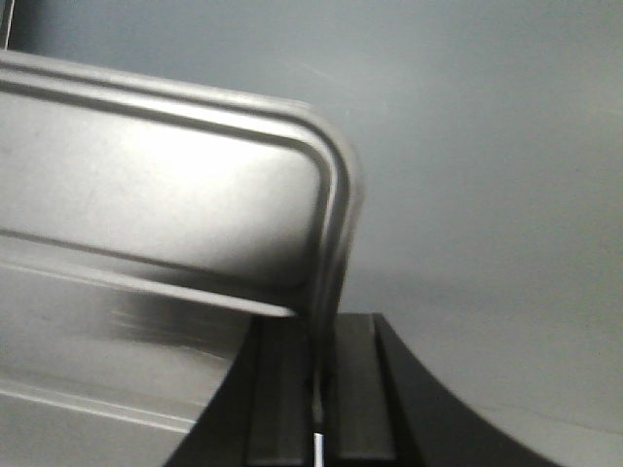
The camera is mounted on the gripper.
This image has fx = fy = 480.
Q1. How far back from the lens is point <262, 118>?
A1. about 11.6 cm

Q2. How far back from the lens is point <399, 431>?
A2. about 7.7 cm

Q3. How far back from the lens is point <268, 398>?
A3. about 8.5 cm

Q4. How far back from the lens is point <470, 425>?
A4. about 7.1 cm

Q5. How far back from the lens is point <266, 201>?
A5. about 12.2 cm

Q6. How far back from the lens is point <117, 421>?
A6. about 14.8 cm

